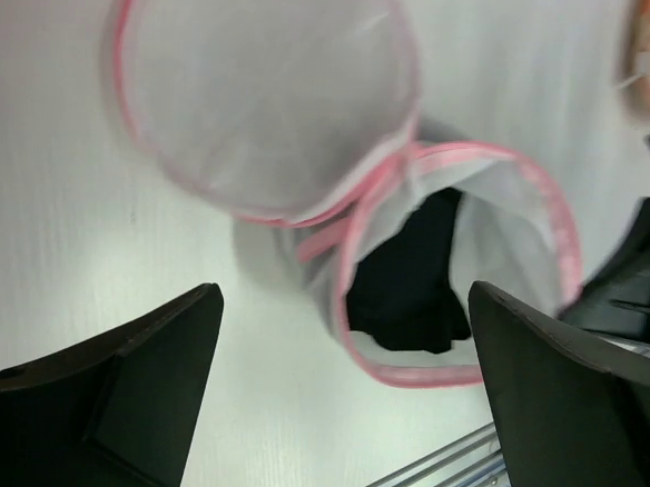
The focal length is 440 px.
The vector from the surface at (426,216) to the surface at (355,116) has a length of 4 inches.
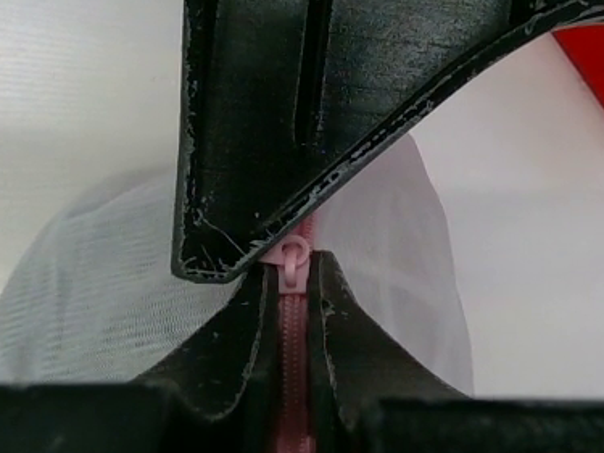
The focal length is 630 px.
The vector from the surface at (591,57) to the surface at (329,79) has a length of 15 inches.
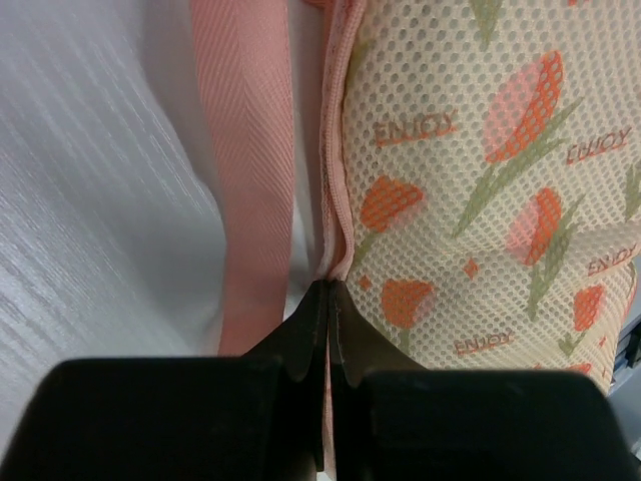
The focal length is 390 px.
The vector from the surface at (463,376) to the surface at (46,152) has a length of 4 inches.
